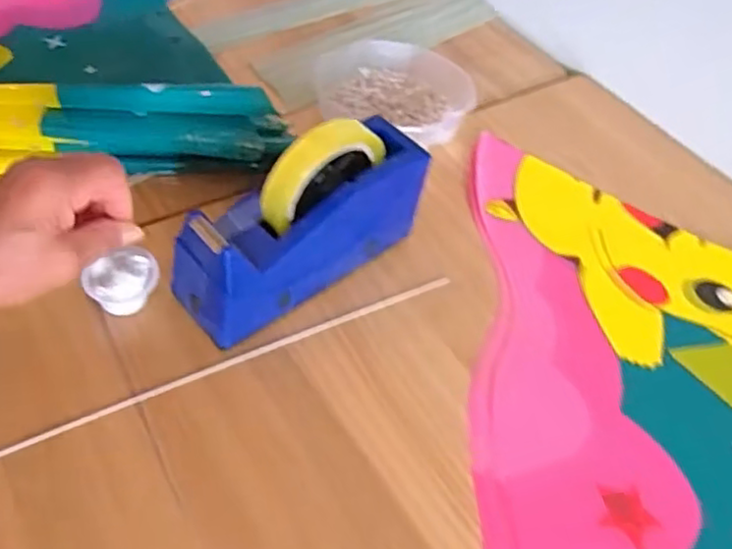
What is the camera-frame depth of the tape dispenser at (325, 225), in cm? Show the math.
Opposite edges: (180, 305), (419, 145)
Physical size parallel to the image plane ≈ 21.4 cm
Size in pixels = √((419 - 180)² + (305 - 145)²) = 288 px
Focal length ≈ 680 px
Distance = focal length × physical size / size in pixels = 680 × 21.4 / 288 = 50.5 cm
